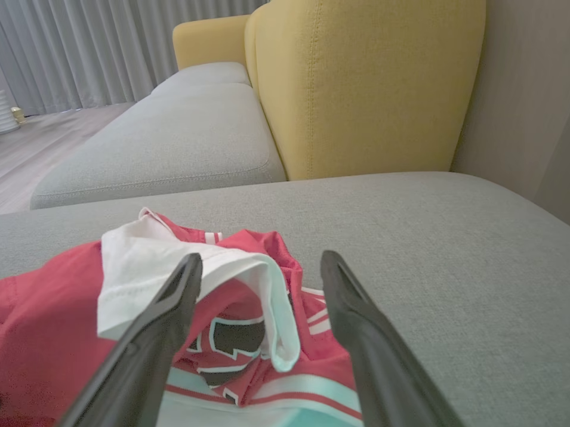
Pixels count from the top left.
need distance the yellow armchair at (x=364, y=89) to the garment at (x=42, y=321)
roughly 51.7 cm
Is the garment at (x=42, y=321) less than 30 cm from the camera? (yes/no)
yes
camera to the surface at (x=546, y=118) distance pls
roughly 44.6 cm
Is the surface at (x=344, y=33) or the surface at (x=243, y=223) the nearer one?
the surface at (x=243, y=223)
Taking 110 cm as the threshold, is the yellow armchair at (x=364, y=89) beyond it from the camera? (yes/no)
no
